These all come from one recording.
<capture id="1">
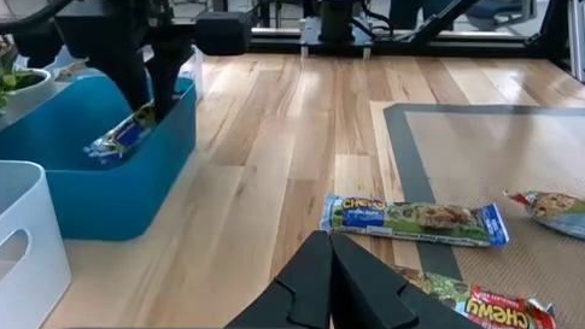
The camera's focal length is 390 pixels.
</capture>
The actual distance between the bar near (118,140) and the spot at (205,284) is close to 150 millimetres.
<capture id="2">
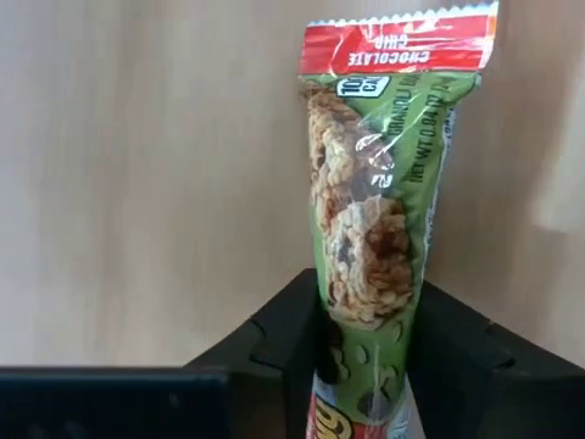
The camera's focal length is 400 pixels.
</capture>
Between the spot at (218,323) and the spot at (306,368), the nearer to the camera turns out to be the spot at (306,368).
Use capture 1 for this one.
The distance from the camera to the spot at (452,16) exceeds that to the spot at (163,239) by 403 millimetres.
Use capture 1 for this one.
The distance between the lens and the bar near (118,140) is 333 millimetres.
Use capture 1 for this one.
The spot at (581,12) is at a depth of 640 millimetres.
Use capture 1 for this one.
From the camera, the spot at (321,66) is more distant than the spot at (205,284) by 400 millimetres.
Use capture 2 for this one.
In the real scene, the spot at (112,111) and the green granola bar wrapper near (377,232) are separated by 79 millimetres, point to point.
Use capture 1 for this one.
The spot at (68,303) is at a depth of 256 millimetres.
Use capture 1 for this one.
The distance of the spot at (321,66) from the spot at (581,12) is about 434 millimetres.
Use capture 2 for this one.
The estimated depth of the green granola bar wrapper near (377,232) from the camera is 71 millimetres.
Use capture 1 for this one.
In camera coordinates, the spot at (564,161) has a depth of 397 millimetres.
